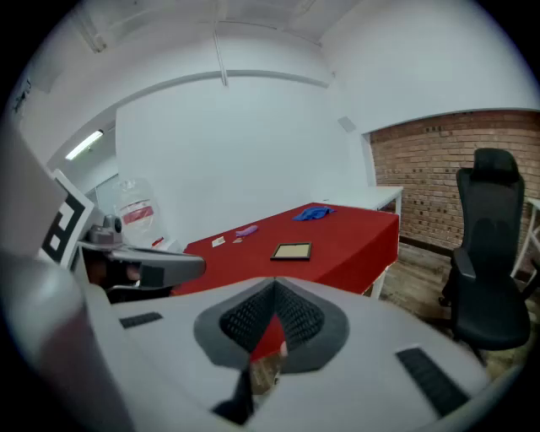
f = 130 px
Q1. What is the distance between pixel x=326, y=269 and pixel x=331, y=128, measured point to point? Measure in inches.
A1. They're about 61.8 inches apart.

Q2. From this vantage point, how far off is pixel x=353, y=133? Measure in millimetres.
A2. 1294 millimetres, roughly.

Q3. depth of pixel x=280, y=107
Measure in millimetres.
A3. That's 1018 millimetres.

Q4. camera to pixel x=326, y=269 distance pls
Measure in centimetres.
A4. The camera is 36.1 centimetres from pixel x=326, y=269.

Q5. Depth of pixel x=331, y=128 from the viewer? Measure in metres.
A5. About 1.253 metres.

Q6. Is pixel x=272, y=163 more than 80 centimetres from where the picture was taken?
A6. Yes.

